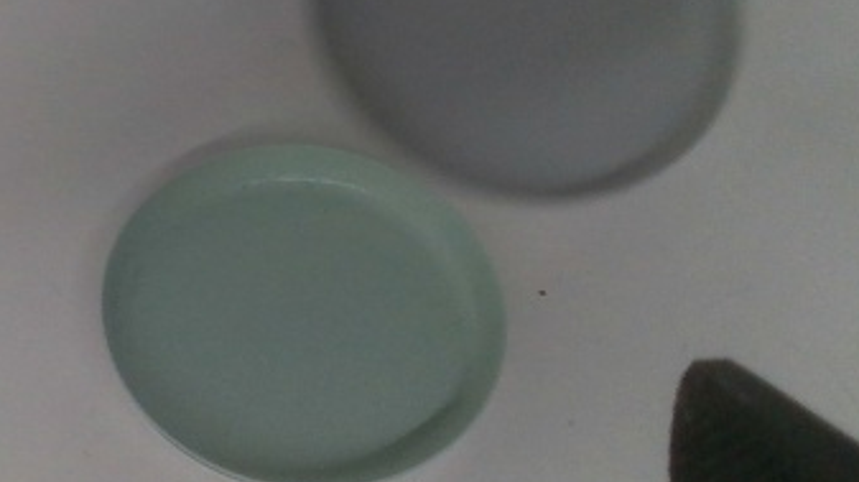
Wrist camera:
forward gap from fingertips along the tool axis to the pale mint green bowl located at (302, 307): 0.376 m
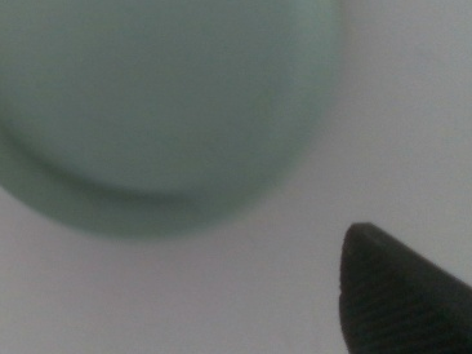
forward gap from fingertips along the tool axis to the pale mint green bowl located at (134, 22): 0.177 m
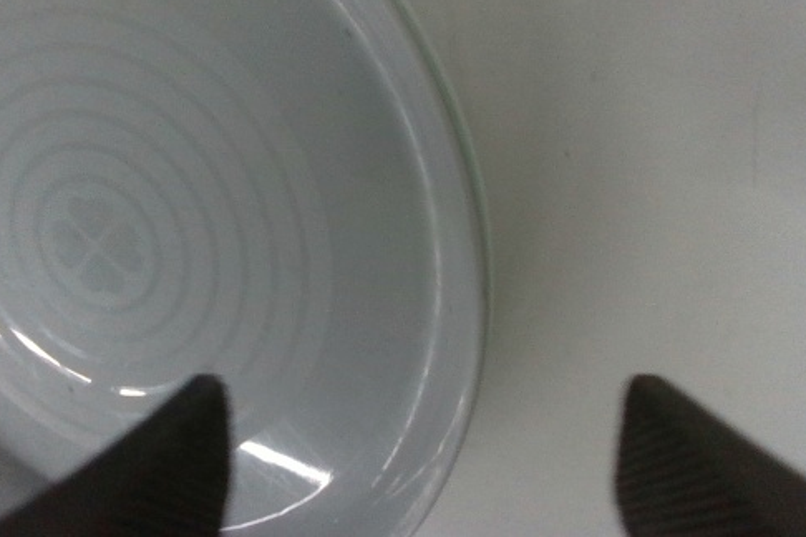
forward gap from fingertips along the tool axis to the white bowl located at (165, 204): 0.063 m
